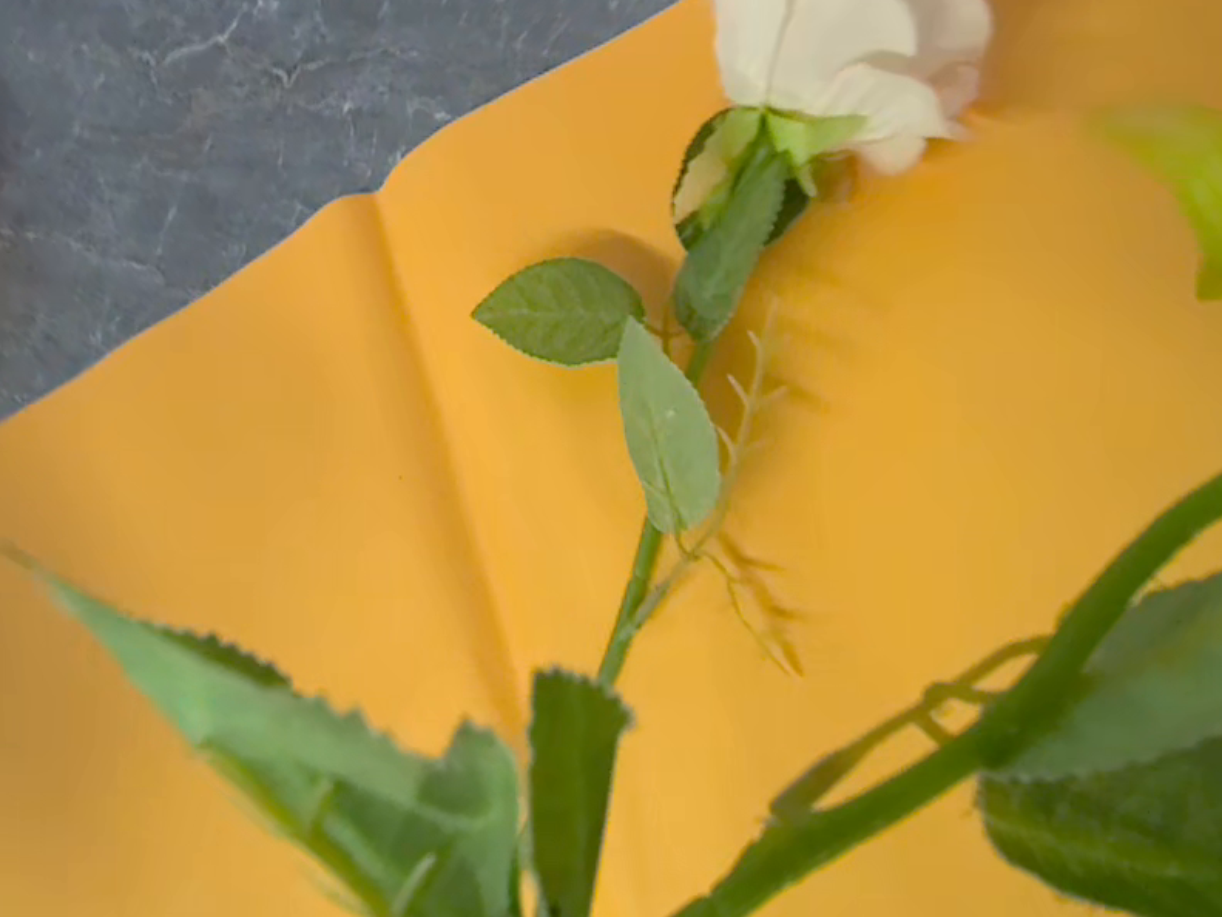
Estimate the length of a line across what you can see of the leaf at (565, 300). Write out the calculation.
True size ≈ 3.3 cm
Edges: (528, 356), (593, 261)
Apparent size = √((593 − 528)² + (356 − 261)²) = 115 px
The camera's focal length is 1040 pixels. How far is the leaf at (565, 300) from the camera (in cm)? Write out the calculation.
Distance = focal length × true size ÷ apparent size = 1040 × 3.3 ÷ 115 = 29.8 cm
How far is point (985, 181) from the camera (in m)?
0.290
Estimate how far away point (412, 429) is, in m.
0.343
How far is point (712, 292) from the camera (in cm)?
29.2
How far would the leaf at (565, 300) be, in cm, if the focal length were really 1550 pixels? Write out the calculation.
Distance = focal length × true size ÷ apparent size = 1550 × 3.3 ÷ 115 = 44.5 cm
